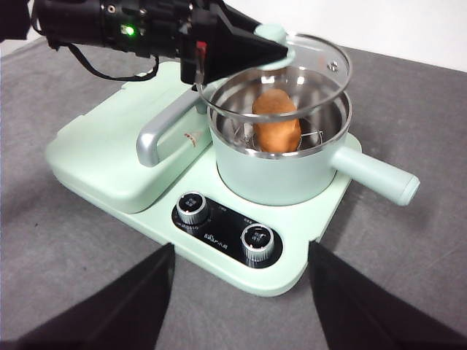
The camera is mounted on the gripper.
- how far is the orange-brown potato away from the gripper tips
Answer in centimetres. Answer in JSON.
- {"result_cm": 23.8}
